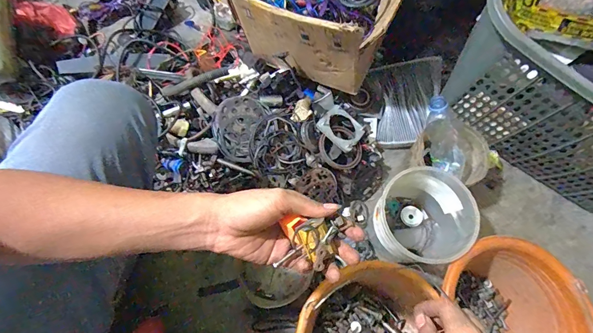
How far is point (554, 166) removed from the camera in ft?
2.25

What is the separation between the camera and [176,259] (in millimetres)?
673

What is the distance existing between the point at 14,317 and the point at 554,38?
89.1 cm

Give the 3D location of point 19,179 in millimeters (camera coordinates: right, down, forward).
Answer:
(-252, 12, 307)

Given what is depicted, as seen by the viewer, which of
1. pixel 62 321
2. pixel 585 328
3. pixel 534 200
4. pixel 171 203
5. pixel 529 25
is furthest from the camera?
pixel 534 200

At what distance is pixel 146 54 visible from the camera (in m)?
0.78

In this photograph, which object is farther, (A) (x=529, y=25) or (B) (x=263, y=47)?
(B) (x=263, y=47)

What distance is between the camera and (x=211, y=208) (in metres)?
0.34

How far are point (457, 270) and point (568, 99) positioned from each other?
32.8 cm

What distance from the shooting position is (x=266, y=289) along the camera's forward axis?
27.15 inches

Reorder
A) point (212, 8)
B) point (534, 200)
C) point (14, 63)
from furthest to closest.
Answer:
point (212, 8), point (534, 200), point (14, 63)

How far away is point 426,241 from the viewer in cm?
71.8

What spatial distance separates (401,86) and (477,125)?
7.62 inches

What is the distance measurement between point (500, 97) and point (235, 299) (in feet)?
2.10

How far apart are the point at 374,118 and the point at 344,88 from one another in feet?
0.40

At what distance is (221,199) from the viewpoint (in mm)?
339

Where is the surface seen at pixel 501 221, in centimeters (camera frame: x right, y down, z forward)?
(45.9, 12.4, 75.6)

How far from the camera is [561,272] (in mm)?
565

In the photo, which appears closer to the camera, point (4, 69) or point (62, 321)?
point (62, 321)

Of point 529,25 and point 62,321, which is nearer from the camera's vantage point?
point 62,321

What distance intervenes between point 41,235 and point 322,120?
0.50 m

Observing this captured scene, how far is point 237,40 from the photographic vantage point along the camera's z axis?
2.755ft

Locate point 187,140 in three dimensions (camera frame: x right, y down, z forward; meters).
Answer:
(-0.224, -0.054, 0.693)
